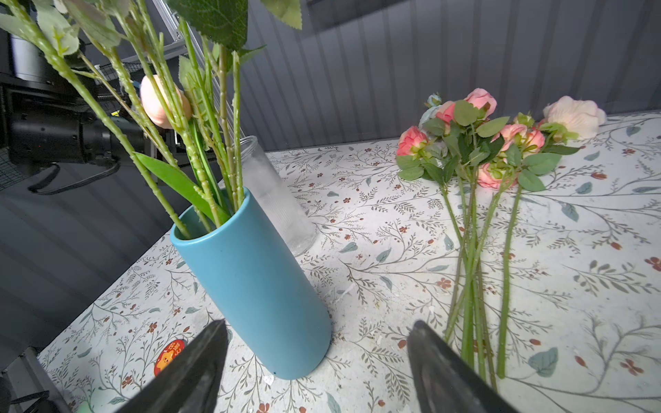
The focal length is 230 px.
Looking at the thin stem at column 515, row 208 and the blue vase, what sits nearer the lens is the blue vase.
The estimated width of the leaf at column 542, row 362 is 2.4 cm.
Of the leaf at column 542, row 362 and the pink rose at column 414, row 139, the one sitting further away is the pink rose.
